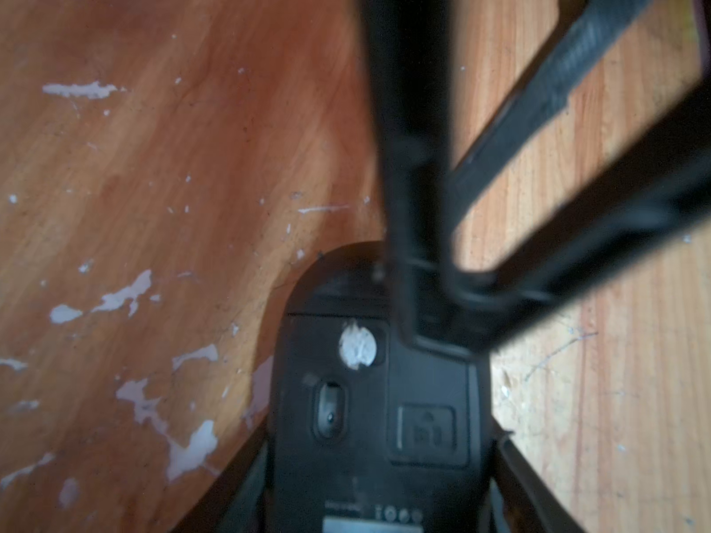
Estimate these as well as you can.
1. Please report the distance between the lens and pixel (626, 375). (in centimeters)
11.1
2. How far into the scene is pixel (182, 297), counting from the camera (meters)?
0.113
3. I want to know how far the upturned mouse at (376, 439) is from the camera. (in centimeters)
7.3
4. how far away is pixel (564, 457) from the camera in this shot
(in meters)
0.103
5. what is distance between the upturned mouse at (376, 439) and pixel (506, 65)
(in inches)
6.8
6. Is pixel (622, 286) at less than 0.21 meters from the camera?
yes
